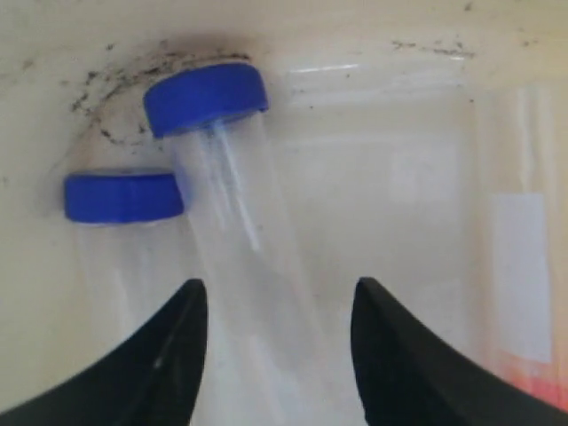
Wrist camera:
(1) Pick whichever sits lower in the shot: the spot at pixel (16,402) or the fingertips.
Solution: The spot at pixel (16,402) is lower in the shot.
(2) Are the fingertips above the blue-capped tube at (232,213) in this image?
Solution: No.
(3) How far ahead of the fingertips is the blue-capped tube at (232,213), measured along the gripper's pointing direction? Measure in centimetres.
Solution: 3.7 centimetres ahead.
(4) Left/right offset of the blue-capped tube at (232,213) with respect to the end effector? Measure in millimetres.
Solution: Maybe 16 millimetres to the left.
